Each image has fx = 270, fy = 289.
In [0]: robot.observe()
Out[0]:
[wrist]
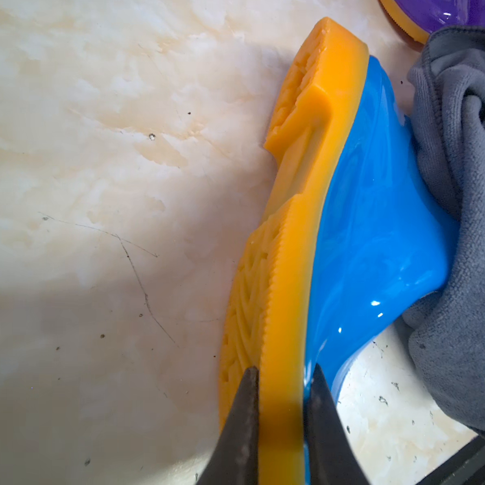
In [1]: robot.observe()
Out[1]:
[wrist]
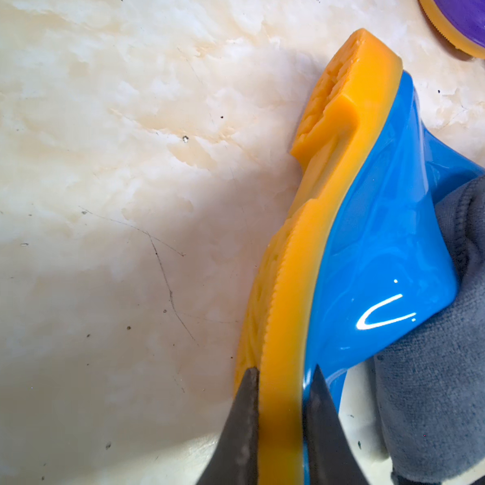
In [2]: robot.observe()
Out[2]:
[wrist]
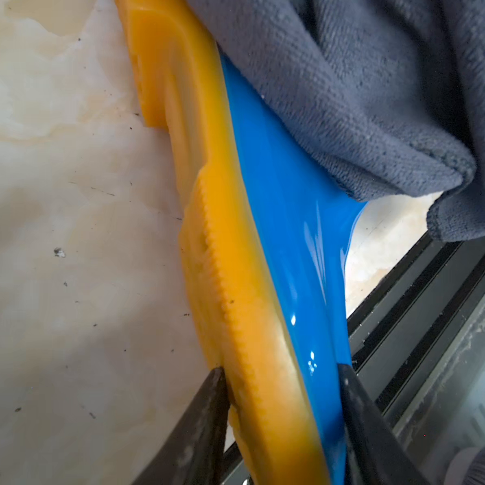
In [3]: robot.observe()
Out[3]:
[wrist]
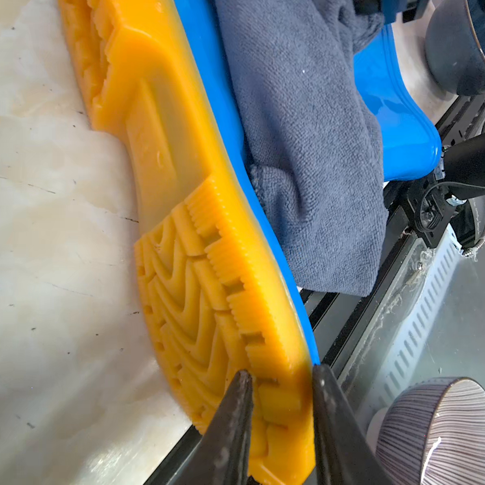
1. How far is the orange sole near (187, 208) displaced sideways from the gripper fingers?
3.1 centimetres to the left
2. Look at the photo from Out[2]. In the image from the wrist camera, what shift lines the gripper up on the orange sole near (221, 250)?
1.4 centimetres to the left, then 5.3 centimetres up
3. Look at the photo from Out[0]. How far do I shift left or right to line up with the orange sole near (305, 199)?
1.1 centimetres to the right
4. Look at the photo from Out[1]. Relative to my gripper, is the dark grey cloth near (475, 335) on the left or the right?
right
